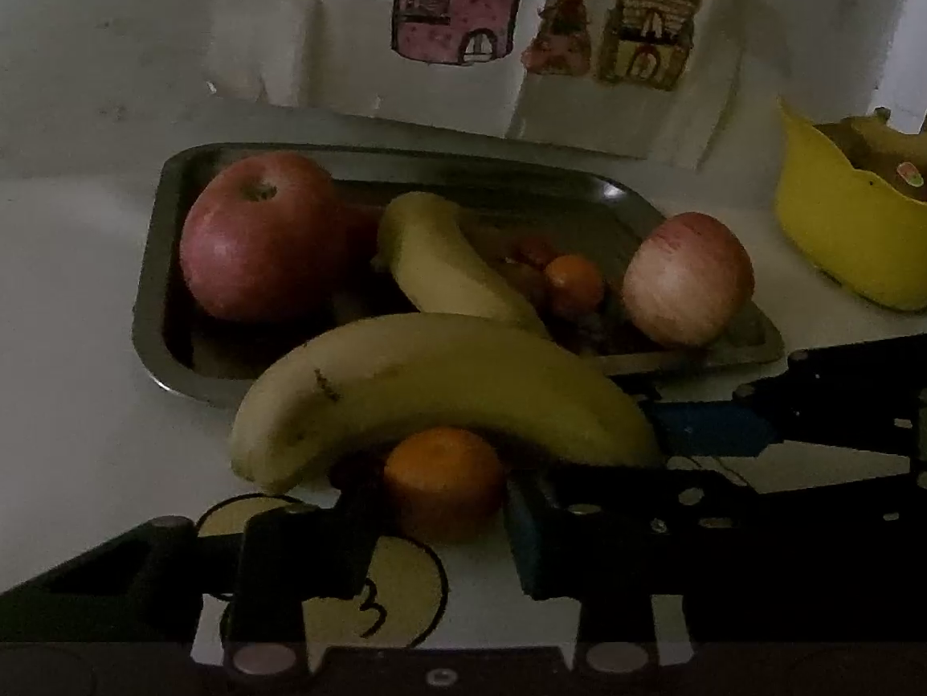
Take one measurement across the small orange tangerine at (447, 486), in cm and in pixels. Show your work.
Physical size ≈ 3.1 cm
Edge pixels: (434, 428), (460, 543)
Size in the image = √((460 − 434)² + (543 − 428)²) = 118 px
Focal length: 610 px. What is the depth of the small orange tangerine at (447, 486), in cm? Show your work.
Distance = focal length × physical size ÷ size in the image = 610 × 3.1 ÷ 118 = 16.0 cm
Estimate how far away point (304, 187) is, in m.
0.213
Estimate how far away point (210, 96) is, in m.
0.303
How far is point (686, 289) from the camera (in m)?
0.239
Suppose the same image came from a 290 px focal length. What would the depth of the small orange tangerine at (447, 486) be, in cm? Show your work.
Distance = focal length × physical size ÷ size in the image = 290 × 3.1 ÷ 118 = 7.6 cm
